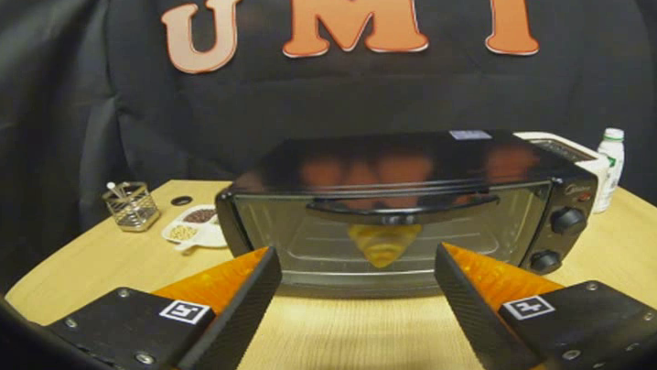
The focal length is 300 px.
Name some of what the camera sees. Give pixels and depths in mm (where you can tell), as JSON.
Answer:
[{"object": "white bottle", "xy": [615, 156]}, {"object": "toaster oven", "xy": [404, 211], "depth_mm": 216}, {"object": "wire mesh cup", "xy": [131, 205]}, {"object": "wooden table", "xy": [350, 347], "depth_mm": 270}]

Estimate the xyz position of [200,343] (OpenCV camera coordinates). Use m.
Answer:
(-0.040, 0.058, 0.074)

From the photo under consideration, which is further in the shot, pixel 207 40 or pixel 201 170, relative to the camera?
pixel 201 170

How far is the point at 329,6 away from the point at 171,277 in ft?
2.500

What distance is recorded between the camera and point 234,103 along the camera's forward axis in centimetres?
81.7

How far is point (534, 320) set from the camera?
2.64 inches

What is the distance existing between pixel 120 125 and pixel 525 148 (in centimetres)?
120.8

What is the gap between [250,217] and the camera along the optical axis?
0.889ft

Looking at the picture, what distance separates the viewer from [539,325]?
64mm

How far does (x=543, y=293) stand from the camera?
80 mm

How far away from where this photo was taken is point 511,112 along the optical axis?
669mm

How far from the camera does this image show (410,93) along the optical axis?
710 millimetres

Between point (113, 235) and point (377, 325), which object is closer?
point (377, 325)

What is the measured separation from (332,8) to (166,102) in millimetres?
638

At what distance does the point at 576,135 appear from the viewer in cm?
63.6

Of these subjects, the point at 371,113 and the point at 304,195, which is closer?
the point at 304,195

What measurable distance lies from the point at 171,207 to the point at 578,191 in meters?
0.761

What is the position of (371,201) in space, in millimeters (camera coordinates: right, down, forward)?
(33, 15, 232)
